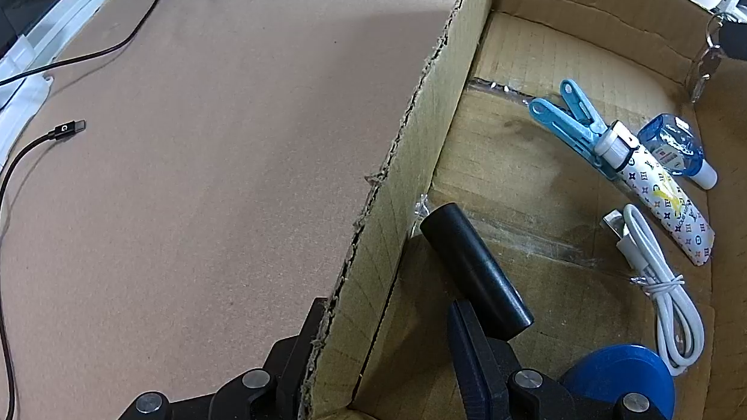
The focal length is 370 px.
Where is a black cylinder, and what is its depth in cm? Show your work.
Position in the image: (448, 231)
Edge pixels: (436, 208), (515, 335)
Apparent size = sqrt((515 - 436)^2 + (335 - 208)^2) = 150 px
Real size: about 5.2 cm
Distance = focal length * real size / apparent size = 370 * 5.2 / 150 = 12.8 cm
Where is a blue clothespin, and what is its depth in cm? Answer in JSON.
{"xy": [577, 127], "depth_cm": 15.3}
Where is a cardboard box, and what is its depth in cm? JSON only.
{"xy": [541, 14], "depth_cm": 20.4}
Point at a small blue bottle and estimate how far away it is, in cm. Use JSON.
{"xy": [668, 138], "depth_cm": 14.2}
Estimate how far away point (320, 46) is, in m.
0.20
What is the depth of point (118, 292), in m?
0.13
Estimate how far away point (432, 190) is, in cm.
15.4
